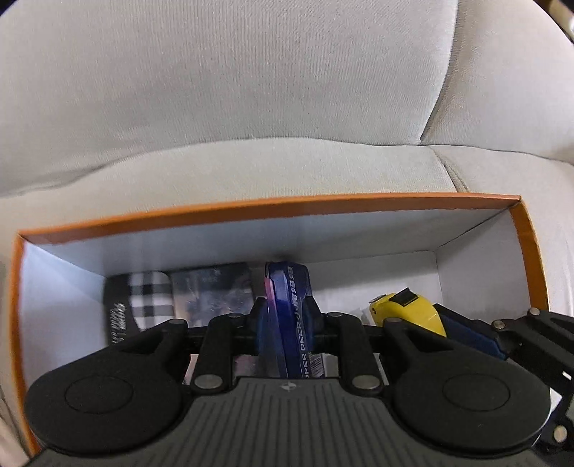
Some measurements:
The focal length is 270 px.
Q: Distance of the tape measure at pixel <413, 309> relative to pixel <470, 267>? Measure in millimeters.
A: The distance is about 69 millimeters.
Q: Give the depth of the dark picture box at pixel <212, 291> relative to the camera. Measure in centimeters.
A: That's 16.5 centimeters.
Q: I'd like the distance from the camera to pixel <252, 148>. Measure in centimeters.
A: Its depth is about 24.9 centimeters.
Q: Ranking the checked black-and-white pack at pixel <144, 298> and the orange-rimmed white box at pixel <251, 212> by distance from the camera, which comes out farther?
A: The checked black-and-white pack is deeper.
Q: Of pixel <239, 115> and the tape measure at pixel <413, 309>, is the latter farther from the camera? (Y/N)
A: N.
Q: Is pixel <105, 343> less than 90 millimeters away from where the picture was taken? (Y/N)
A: N.
